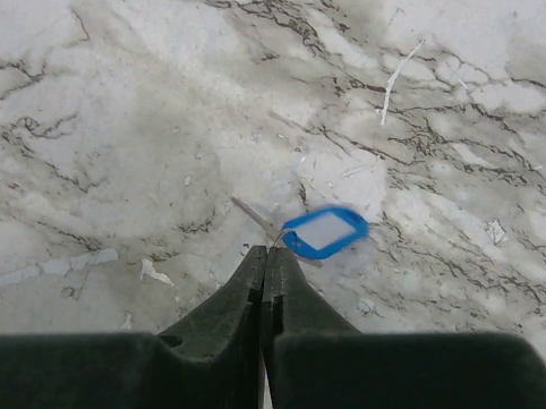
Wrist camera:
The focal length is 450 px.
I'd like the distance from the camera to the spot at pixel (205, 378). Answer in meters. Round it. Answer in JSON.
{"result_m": 0.05}

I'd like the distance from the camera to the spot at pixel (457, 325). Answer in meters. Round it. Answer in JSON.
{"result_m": 0.20}

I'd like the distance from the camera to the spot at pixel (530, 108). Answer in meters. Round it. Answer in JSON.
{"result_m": 0.20}

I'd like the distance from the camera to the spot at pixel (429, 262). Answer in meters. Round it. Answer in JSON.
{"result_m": 0.20}

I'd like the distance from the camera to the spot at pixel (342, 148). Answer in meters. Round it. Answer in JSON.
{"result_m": 0.20}

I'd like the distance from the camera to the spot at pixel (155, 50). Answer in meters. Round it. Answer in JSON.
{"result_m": 0.20}

